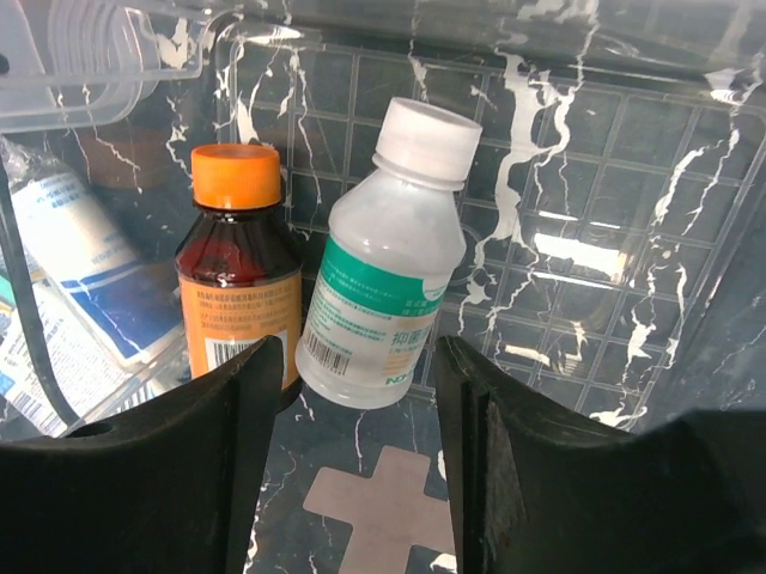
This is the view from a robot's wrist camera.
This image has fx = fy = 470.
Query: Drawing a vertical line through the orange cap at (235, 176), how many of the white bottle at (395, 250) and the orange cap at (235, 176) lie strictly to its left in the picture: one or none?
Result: None.
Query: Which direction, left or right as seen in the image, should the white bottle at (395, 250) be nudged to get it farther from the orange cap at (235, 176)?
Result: Right.
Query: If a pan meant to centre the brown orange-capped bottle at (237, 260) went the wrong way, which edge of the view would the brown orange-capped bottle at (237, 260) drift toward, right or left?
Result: Left.
